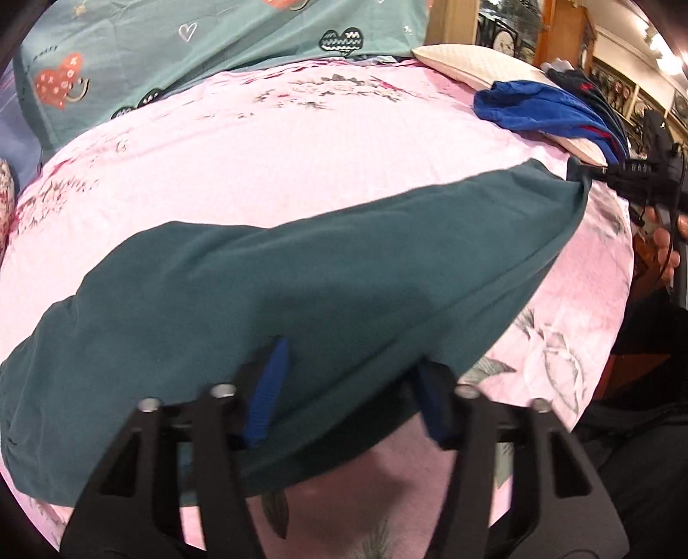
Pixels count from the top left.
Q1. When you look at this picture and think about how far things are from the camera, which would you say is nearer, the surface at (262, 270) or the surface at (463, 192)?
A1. the surface at (262, 270)

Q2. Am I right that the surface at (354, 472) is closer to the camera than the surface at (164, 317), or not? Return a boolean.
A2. true

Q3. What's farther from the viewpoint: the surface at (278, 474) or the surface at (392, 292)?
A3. the surface at (392, 292)

